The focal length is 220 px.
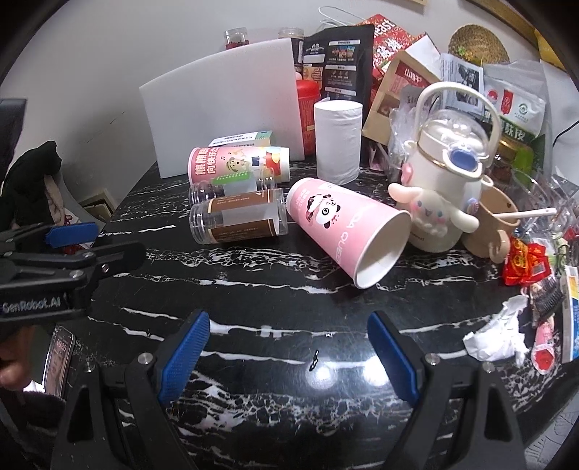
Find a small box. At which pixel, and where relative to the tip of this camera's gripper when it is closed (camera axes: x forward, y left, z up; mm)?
[242, 139], offset (233, 83, 236)

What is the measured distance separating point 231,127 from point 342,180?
24.2 centimetres

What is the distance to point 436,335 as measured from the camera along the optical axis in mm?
182

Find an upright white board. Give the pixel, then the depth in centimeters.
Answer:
[224, 105], 34.8 centimeters

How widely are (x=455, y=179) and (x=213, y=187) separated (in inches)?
11.77

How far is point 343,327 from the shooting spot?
8.20 inches

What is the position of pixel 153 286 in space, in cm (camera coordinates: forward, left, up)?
(26.6, 18.6, -5.1)

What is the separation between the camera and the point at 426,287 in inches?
8.67

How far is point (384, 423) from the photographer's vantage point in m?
0.139

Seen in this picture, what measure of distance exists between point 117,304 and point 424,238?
1.378ft

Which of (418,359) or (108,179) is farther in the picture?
(108,179)

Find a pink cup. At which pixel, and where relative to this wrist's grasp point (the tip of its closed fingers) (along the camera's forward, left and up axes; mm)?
(340, 231), offset (73, -48, 53)

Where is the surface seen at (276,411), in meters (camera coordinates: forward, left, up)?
(0.161, 0.010, -0.145)

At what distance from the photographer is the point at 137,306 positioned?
24.6 cm

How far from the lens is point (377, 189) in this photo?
34.1 cm

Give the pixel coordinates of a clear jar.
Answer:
(237, 219)

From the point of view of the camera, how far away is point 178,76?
0.979 ft

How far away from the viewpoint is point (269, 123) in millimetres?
369

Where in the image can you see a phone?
(60,362)

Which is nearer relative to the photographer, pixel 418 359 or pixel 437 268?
pixel 418 359

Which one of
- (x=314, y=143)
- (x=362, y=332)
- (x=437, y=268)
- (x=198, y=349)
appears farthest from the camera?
(x=314, y=143)

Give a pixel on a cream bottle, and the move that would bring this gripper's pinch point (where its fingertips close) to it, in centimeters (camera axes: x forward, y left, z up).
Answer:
(449,174), offset (3.0, -15.0, 10.8)

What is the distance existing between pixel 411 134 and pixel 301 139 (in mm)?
212
